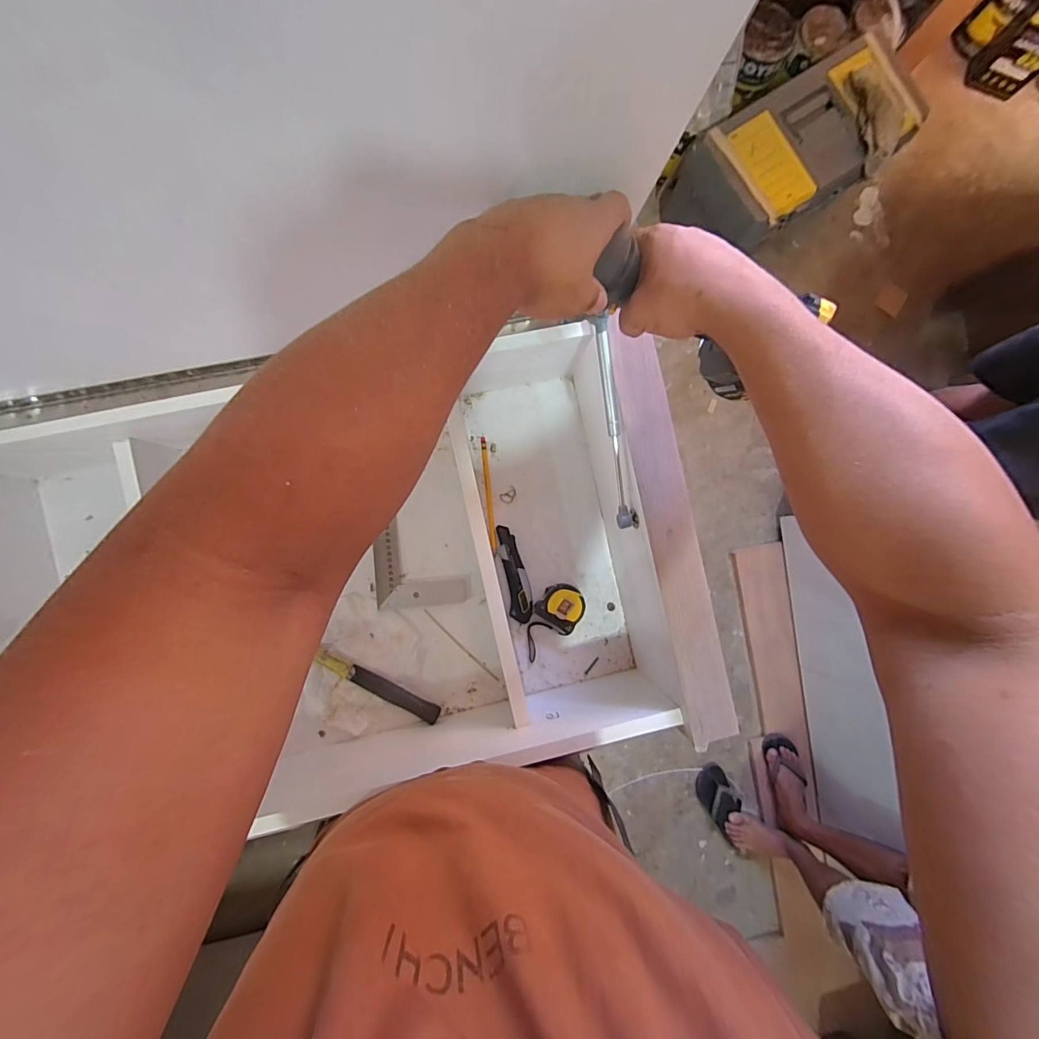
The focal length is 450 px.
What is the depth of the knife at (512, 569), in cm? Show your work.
Opposite edges: (505, 526), (522, 625)
Real span parallel to the image plane ≈ 15.8 cm
Apparent span = √((522 - 505)² + (625 - 526)²) = 100 px
Distance from the camera = focal length · real span / apparent span = 450 · 15.8 / 100 = 71.1 cm
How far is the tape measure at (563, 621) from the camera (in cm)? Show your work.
Opposite edges: (582, 595), (528, 657)
Real span parallel to the image plane ≈ 13.0 cm
Apparent span = √((582 - 528)² + (657 - 595)²) = 82 px
Distance from the camera = focal length · real span / apparent span = 450 · 13.0 / 82 = 71.3 cm
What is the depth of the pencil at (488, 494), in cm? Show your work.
Opposite edges: (483, 436), (493, 554)
Real span parallel to the image plane ≈ 18.8 cm
Apparent span = √((493 - 483)² + (554 - 436)²) = 118 px
Distance from the camera = focal length · real span / apparent span = 450 · 18.8 / 118 = 71.7 cm
